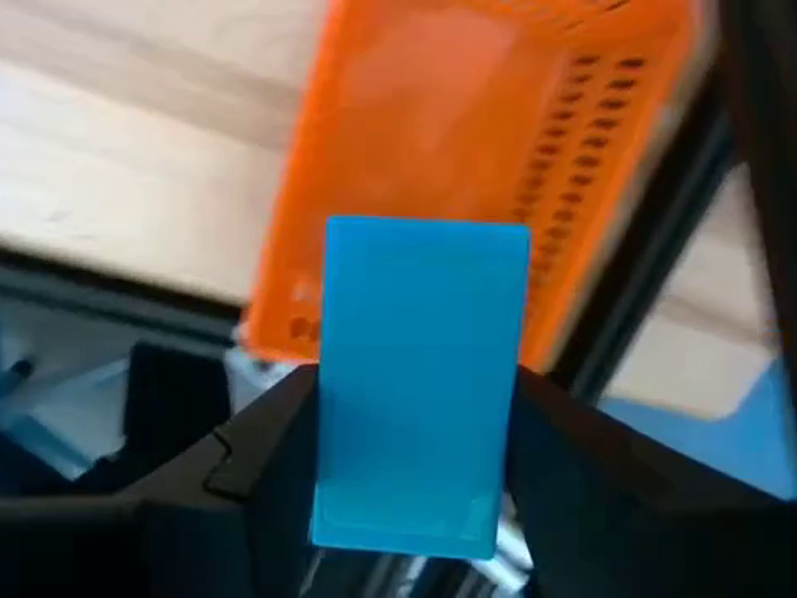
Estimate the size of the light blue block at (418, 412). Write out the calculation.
Actual span ≈ 5.7 cm
Opposite edges: (411, 551), (428, 221)
Span in pixels = √((428 − 411)² + (551 − 221)²) = 330 px
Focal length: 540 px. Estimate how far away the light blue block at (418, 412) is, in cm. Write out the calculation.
Distance = focal length × actual span ÷ span in pixels = 540 × 5.7 ÷ 330 = 9.3 cm
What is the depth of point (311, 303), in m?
0.200
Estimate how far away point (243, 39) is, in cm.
20.0
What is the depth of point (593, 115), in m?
0.200
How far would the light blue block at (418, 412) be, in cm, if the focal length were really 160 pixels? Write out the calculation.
Distance = focal length × actual span ÷ span in pixels = 160 × 5.7 ÷ 330 = 2.8 cm
